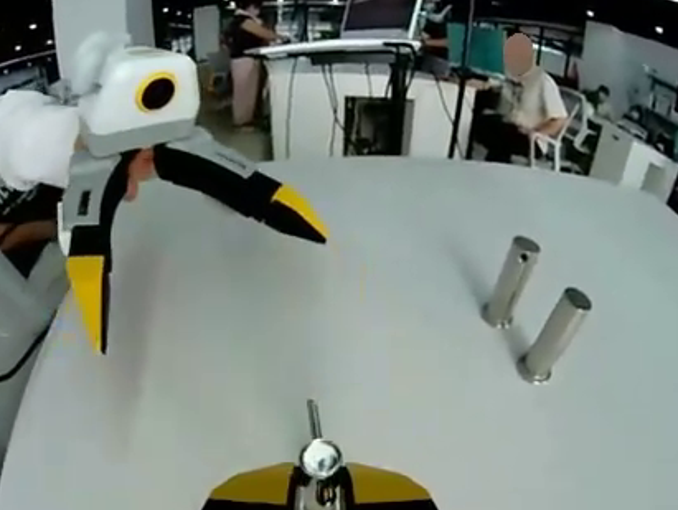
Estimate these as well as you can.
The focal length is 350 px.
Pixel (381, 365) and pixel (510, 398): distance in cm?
About 8.2 centimetres apart.
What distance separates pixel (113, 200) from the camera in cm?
That's 17.7 centimetres.
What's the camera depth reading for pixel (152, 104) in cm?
The camera is 17.5 centimetres from pixel (152, 104).
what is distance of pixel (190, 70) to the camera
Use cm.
Approximately 18.0 centimetres.
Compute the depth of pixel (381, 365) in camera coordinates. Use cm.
It's 19.6 centimetres away.
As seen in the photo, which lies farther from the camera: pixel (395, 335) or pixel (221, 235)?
Pixel (221, 235) is the more distant one.
